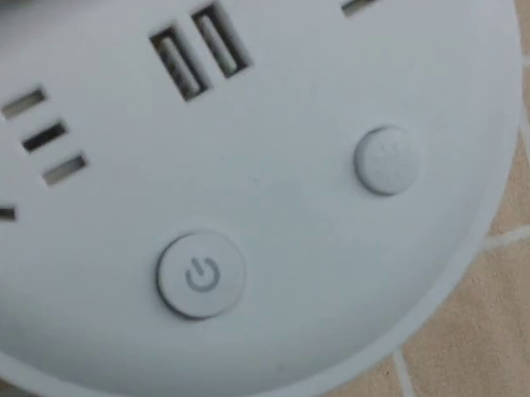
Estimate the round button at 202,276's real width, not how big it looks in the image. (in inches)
Just about 0.6 in.
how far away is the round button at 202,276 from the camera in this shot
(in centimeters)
It's roughly 13.0 cm from the lens.
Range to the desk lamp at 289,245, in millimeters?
Roughly 135 mm from the viewpoint.
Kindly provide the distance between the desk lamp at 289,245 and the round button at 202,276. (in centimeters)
Roughly 1.7 cm.
